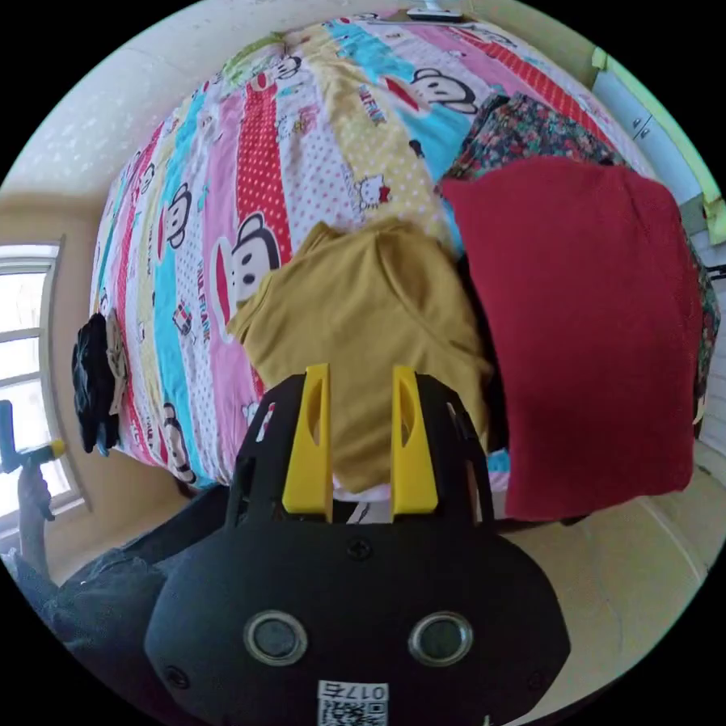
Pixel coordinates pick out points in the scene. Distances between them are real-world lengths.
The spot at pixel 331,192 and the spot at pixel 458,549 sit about 37 cm from each other.
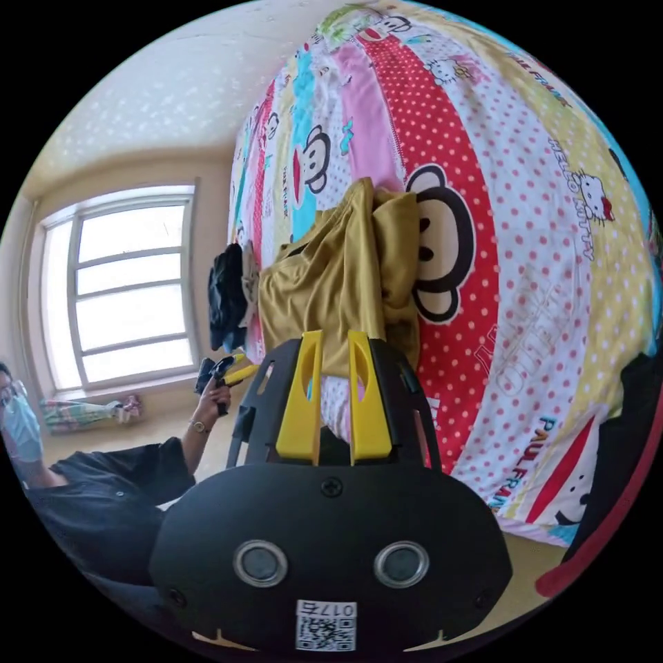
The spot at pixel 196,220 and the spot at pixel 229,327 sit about 132 cm from each other.
